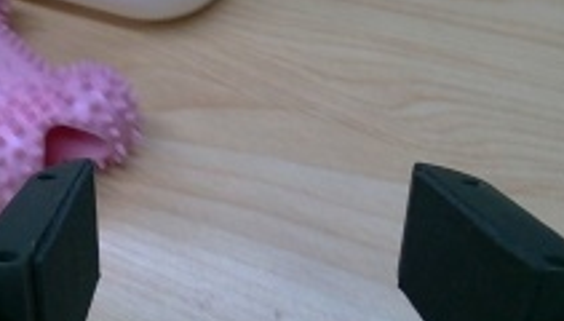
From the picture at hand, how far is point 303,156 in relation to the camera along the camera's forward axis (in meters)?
0.191

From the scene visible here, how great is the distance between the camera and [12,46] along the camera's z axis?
18.0cm

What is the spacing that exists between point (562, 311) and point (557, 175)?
0.419 ft

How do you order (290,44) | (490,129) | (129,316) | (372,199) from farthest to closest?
1. (290,44)
2. (490,129)
3. (372,199)
4. (129,316)

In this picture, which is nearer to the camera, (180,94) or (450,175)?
(450,175)

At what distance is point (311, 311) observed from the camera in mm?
157

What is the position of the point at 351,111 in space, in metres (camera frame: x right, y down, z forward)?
(0.023, -0.017, 0.205)

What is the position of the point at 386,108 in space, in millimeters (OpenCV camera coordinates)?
(35, -18, 207)

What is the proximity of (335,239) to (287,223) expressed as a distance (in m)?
0.015

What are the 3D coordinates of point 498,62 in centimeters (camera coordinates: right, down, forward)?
(7.7, -3.5, 22.4)

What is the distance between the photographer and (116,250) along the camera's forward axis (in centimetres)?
16.5

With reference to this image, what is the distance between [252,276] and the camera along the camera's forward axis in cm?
16.2

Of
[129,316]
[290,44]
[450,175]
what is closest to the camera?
[450,175]

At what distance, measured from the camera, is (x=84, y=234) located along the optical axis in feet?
0.300

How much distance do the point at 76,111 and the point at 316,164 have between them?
7.7 centimetres

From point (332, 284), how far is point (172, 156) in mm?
67

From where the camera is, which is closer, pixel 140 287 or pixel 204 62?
pixel 140 287

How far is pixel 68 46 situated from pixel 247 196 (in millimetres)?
101

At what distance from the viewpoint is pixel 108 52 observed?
0.220 meters

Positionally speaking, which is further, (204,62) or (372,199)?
(204,62)

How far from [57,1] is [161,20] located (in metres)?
0.049

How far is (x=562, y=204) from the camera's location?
0.606 feet

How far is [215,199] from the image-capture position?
179 millimetres
